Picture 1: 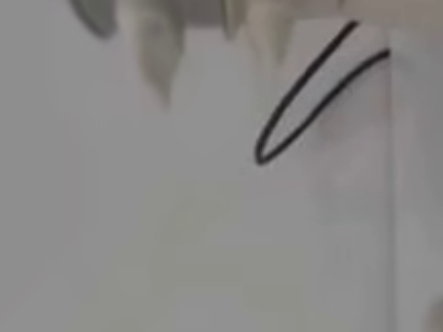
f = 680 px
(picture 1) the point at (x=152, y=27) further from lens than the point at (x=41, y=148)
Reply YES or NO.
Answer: NO
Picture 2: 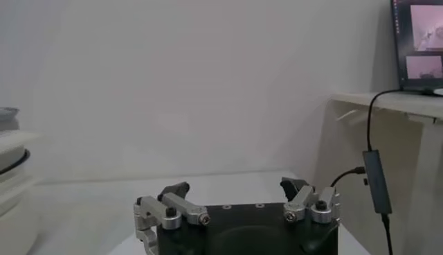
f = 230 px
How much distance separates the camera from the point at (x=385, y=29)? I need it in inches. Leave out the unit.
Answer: 23.7
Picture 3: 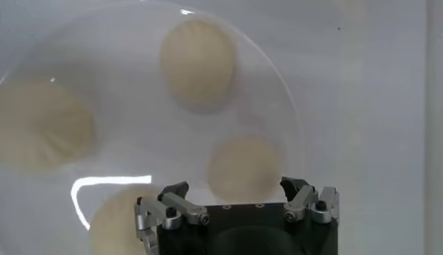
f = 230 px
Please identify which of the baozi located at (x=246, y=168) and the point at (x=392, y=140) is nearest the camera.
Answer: baozi located at (x=246, y=168)
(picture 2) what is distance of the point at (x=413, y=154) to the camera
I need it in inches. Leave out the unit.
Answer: 20.7
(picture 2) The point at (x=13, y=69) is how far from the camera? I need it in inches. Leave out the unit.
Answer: 20.5
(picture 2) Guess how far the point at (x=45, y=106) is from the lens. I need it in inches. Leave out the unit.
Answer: 21.5
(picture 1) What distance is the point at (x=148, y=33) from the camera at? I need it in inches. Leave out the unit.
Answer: 12.2
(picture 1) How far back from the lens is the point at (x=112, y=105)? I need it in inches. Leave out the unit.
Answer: 24.6
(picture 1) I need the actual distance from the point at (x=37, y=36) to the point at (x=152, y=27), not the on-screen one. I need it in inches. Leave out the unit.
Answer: 14.1
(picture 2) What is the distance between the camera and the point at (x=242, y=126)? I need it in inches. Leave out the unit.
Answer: 24.4
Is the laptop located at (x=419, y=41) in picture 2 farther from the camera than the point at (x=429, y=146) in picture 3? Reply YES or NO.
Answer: YES
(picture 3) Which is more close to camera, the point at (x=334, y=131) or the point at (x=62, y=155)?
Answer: point at (x=62, y=155)
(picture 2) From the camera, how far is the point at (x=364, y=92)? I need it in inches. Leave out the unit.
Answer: 25.2
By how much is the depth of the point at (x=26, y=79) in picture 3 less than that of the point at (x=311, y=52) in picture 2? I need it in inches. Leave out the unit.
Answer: 14.7
